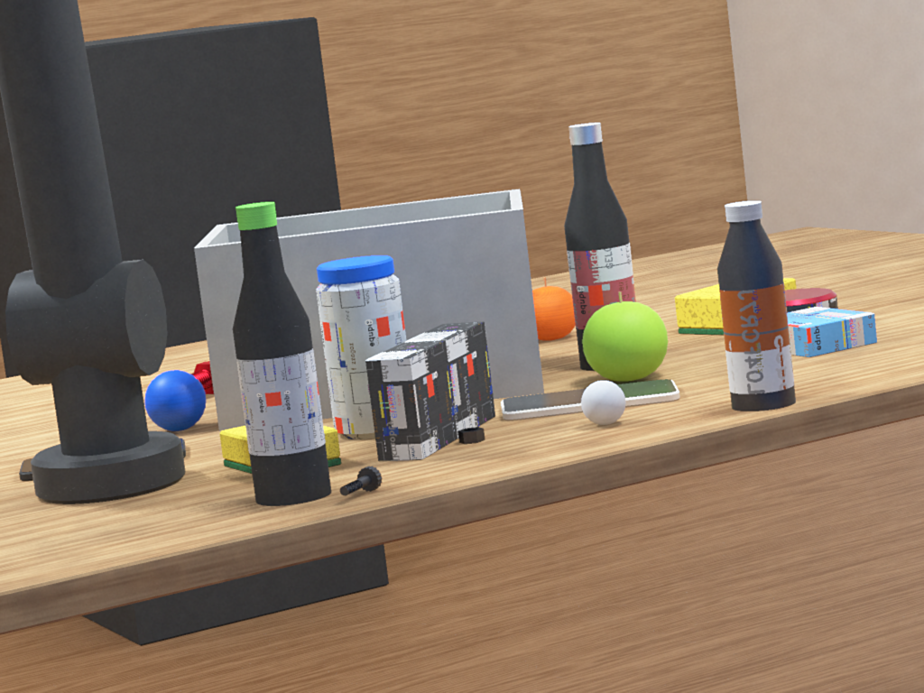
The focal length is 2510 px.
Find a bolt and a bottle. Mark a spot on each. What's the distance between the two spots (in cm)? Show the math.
Bolt: pixel (364, 481), depth: about 194.0 cm
Bottle: pixel (595, 235), depth: about 235.8 cm
Offset in the image plane: about 28.9 cm
Depth offset = 235.8 - 194.0 = 41.8 cm
Total distance = sqrt(offset in the image plane^2 + depth offset^2) = sqrt(28.9^2 + 41.8^2) = 50.8 cm
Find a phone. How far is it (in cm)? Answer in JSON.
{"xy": [574, 399], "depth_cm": 220.0}
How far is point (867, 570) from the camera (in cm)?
415.3
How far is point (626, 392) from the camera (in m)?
2.200
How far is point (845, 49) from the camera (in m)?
6.741
